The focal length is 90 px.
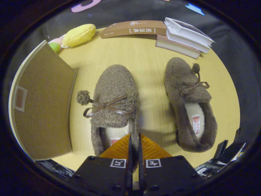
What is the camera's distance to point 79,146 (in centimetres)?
16.8

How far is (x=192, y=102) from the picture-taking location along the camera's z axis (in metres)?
0.118

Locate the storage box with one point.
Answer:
(42, 100)

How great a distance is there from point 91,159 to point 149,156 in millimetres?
62

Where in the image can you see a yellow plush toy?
(79, 35)

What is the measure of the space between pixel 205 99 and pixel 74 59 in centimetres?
40.6

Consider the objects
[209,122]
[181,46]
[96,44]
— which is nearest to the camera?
[209,122]

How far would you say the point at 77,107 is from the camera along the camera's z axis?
20.1 cm

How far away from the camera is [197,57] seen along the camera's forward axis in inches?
9.09

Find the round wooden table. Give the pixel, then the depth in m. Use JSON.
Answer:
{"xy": [148, 68], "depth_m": 0.229}

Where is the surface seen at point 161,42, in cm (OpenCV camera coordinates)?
(10.0, -22.3, 23.9)

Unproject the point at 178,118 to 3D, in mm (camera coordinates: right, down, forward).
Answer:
(80, 39, 131)

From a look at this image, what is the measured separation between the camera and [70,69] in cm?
19.4

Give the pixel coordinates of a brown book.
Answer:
(134, 28)

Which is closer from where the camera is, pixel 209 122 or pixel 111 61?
pixel 209 122

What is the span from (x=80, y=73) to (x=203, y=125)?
13.65 inches

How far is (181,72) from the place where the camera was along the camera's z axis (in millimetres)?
143

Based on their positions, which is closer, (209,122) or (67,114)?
(209,122)

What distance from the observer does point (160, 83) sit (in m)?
0.212

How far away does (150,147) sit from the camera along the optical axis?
9.7 centimetres

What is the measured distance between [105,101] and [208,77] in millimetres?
328
